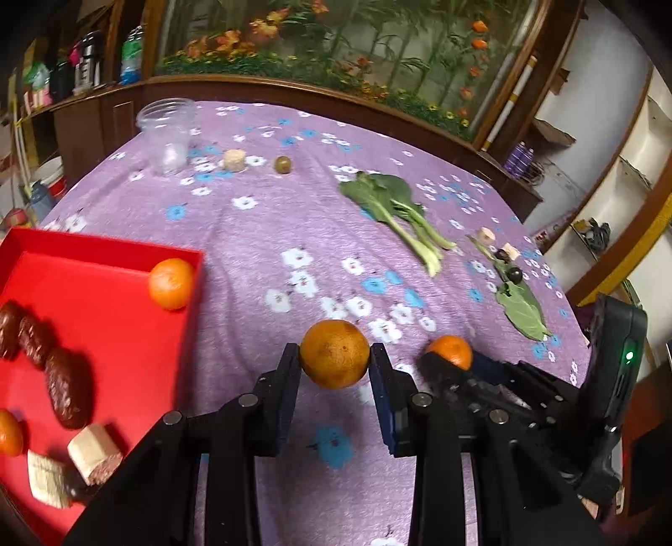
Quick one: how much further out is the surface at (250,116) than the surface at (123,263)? Roughly 27 cm
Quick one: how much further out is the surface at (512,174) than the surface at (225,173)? Roughly 87 cm
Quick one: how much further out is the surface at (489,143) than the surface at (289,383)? Roughly 112 cm
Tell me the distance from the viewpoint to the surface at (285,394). Roughly 8 cm
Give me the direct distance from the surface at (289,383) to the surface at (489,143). Roughly 174 cm
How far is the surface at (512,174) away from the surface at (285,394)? Roughly 165 cm
